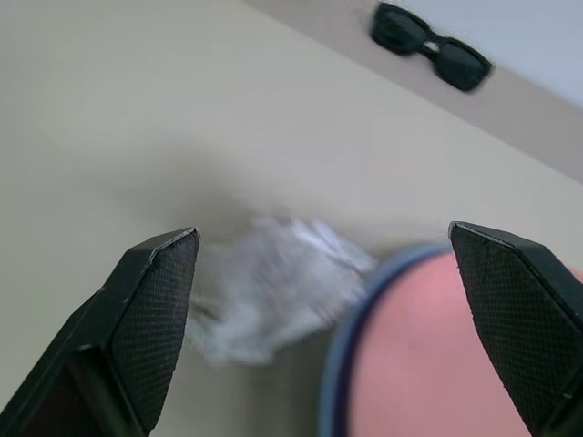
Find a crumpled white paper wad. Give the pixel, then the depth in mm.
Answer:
[263,282], 149 mm

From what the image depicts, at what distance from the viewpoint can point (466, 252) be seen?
9.3 centimetres

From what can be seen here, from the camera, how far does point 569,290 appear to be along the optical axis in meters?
0.06

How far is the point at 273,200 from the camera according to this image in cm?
21.1

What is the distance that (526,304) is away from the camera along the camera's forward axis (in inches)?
2.68

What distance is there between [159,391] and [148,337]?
14mm

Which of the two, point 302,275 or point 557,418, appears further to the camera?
point 302,275

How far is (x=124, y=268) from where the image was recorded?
0.07m

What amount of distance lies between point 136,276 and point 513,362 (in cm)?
7.7

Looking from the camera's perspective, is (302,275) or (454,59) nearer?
(302,275)

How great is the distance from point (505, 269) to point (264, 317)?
0.306ft

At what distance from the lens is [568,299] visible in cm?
6.1

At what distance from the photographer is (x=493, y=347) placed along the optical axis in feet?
0.26

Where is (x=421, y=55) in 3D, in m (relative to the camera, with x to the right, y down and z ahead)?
(0.156, -0.189, 0.417)

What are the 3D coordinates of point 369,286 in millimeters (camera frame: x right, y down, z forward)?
(38, 32, 168)

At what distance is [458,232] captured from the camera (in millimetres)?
97

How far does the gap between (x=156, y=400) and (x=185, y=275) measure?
1.18 inches

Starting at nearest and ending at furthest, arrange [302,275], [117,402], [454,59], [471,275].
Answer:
[117,402] < [471,275] < [302,275] < [454,59]
